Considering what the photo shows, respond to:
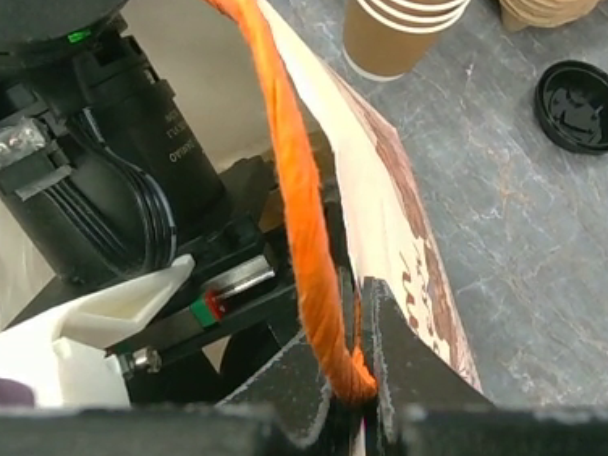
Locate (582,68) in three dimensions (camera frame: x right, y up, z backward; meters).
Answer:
(0.245, 0.140, -0.529)

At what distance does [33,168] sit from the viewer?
0.551 ft

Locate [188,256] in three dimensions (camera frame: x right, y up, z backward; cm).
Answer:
(-2.9, -0.7, -16.7)

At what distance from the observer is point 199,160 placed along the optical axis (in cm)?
19.2

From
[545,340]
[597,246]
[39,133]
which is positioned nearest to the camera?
[39,133]

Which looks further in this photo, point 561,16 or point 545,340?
point 561,16

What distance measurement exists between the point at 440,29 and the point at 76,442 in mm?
442

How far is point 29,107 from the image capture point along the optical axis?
16.7 centimetres

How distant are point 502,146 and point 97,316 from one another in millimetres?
442

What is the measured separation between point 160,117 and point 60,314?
0.076 meters

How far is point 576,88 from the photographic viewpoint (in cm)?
53.7

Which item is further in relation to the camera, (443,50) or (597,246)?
(443,50)

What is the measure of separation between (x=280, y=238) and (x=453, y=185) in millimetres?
333

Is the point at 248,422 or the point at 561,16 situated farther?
the point at 561,16

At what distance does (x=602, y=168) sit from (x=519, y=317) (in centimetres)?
15.9

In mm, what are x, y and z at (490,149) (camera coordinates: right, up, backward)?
(155, 65, -511)

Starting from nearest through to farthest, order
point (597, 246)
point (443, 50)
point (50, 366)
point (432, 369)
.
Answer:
1. point (432, 369)
2. point (50, 366)
3. point (597, 246)
4. point (443, 50)

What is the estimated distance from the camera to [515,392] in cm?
45.2

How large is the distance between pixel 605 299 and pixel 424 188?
170mm

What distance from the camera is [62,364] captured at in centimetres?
11.8

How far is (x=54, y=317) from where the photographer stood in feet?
0.398

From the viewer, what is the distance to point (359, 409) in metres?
0.077

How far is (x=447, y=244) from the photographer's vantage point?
480mm
